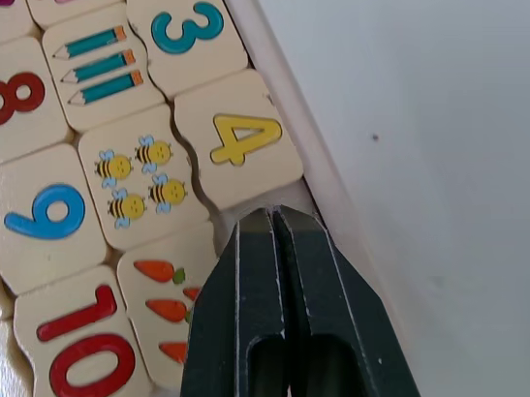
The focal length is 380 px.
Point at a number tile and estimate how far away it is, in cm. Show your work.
Position in the image: (37, 203)
Edges: (20, 159), (60, 278)
Size in pixels = √((60 - 20)² + (278 - 159)²) = 126 px
True size ≈ 3.5 cm
Depth = focal length · true size / size in pixels = 380 · 3.5 / 126 = 10.6 cm
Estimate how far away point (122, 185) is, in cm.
10.1
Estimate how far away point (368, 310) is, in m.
0.063
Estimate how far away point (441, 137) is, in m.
0.107
